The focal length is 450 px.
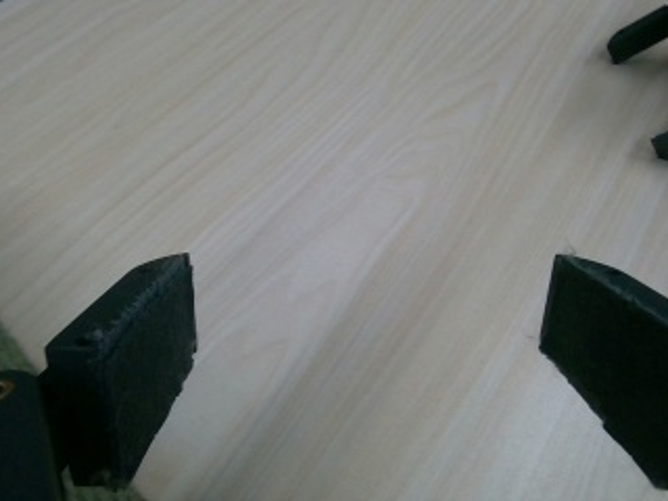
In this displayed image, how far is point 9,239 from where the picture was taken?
25.9 centimetres

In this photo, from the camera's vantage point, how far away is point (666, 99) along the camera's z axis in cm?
32.9

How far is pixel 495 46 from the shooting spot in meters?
0.351

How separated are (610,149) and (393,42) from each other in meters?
0.174

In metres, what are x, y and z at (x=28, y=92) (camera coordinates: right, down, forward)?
(-0.216, -0.111, 0.315)

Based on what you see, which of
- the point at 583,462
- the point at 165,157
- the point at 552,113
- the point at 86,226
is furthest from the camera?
the point at 552,113

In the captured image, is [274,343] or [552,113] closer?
[274,343]

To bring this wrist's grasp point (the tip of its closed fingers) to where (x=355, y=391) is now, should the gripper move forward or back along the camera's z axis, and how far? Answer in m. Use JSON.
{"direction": "forward", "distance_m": 0.110}

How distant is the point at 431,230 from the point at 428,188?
0.030m

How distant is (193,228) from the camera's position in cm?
26.5

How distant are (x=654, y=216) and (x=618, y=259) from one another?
4.5 centimetres

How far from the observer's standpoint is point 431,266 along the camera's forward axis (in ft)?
0.843

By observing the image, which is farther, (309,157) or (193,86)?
(193,86)

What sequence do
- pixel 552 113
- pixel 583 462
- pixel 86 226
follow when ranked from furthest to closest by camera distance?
pixel 552 113 → pixel 86 226 → pixel 583 462

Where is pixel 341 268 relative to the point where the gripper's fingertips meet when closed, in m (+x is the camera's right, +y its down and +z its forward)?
(-0.005, 0.002, 0.141)

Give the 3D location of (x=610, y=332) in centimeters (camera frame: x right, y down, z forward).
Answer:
(4.8, 1.4, 7.9)

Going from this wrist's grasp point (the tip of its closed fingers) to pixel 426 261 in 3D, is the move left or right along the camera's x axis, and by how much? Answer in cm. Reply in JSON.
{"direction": "right", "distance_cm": 4.4}

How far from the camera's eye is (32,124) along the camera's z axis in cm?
30.1

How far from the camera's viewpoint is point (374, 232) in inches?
10.49

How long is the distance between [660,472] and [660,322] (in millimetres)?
23

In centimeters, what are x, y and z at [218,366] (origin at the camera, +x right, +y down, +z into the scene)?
(-5.8, 5.8, 22.7)

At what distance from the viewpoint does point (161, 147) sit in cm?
29.4

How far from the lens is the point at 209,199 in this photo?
275mm

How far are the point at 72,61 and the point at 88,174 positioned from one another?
4.41 inches

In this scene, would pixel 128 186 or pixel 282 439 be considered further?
pixel 128 186

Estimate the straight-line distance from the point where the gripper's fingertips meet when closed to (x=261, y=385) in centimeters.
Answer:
13.2

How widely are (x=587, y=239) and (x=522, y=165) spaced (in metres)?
0.061
